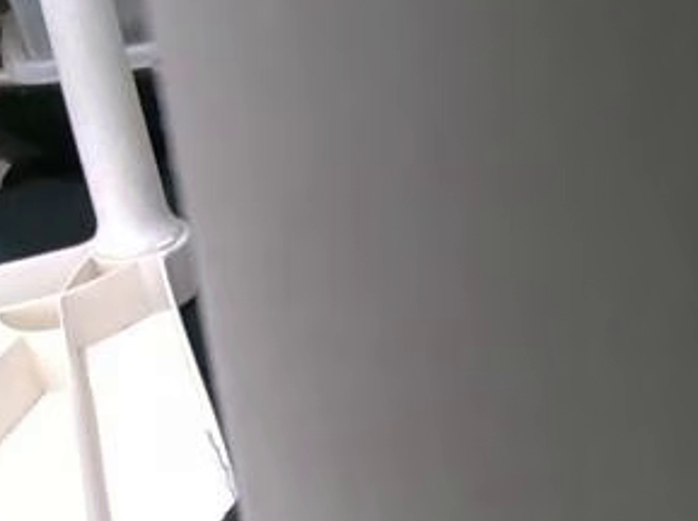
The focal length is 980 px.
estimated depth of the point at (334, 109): 2 inches
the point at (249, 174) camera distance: 2 inches
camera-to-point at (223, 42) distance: 2 inches
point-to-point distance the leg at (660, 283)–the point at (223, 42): 1 inch
